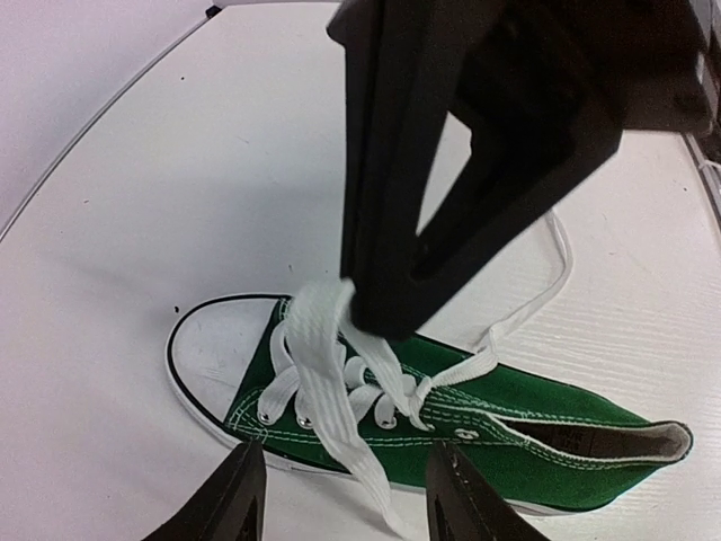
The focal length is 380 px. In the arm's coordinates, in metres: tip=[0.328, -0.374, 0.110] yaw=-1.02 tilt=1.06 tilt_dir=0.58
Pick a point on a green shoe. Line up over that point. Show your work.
Green shoe: pixel (557, 448)
Spot straight below the gripper: (362, 475)
Offset right in the picture ≈ 0.082 m
Offset up in the picture ≈ 0.001 m
Picture right, in the arm's axes = (cos(yaw), sin(yaw)) = (cos(-1.02), sin(-1.02)) = (0.523, -0.852)
Picture up, in the arm's axes = (-sin(yaw), cos(yaw)) = (0.852, 0.523)
Move = offset right × picture right + offset up × picture up = 0.082 × (0.523, -0.852) + 0.001 × (0.852, 0.523) = (0.044, -0.069) m
Goal = tip + move = (0.328, -0.374) + (0.044, -0.069) = (0.372, -0.443) m
Length of the move = √(0.044² + (-0.069)²) = 0.082 m
Lined up already (within 0.02 m)? 0.082 ≥ 0.02, so no
